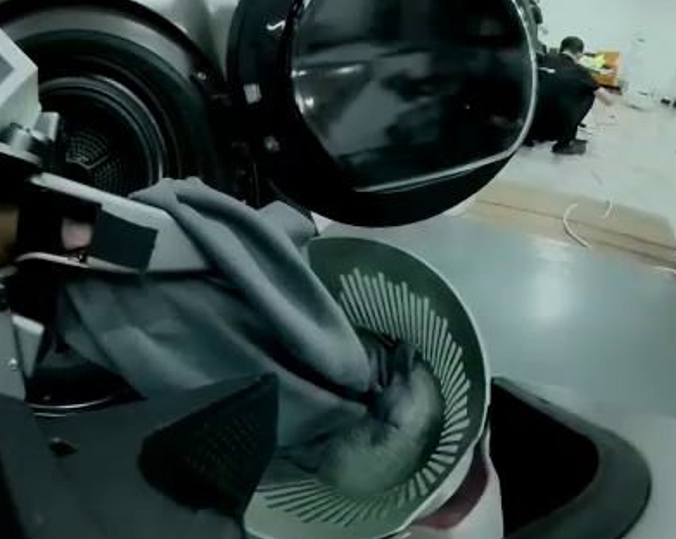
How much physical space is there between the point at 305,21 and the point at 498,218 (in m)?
0.893

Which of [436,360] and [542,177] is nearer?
[436,360]

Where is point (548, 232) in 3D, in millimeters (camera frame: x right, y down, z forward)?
(727, -125, 722)

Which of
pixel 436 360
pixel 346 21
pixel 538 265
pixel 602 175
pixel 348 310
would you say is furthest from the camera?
pixel 602 175

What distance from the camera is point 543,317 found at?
459 millimetres

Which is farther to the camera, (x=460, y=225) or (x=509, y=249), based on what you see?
(x=460, y=225)

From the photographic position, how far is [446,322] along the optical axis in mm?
289

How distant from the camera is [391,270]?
0.346m

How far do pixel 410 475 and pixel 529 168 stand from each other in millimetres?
1803

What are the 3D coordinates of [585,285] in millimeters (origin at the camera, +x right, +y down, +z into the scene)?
(596, 48, 467)

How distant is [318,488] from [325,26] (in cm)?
59.4

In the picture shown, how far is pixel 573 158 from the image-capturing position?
4.407 feet

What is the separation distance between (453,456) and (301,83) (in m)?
0.405

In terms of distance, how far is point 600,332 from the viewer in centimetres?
37.8

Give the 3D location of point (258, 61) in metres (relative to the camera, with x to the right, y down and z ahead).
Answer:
(-0.095, -0.225, 0.239)

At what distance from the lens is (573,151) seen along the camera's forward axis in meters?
1.416

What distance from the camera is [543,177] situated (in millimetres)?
1242

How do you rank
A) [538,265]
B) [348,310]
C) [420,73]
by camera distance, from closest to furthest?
1. [420,73]
2. [348,310]
3. [538,265]

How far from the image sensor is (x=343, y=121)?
0.893 feet

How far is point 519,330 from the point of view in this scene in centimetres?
45.8

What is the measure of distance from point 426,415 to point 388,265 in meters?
0.289

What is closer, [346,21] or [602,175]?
[346,21]

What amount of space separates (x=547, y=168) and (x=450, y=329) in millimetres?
1766
